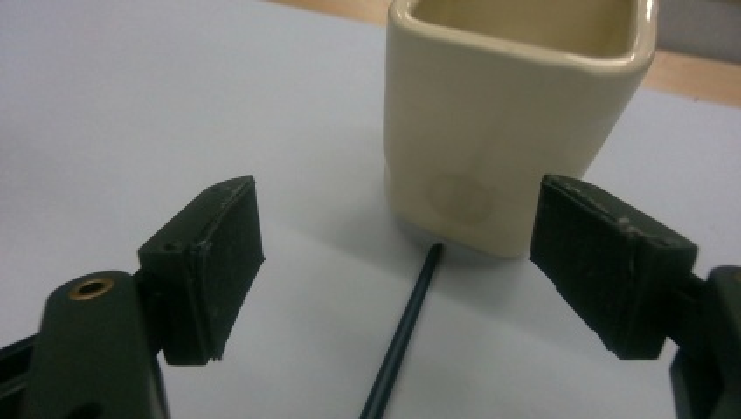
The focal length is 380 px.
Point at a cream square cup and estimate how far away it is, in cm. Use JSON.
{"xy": [516, 74], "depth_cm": 11.0}
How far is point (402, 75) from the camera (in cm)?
13.1
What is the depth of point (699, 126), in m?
0.236
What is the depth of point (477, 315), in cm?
16.9
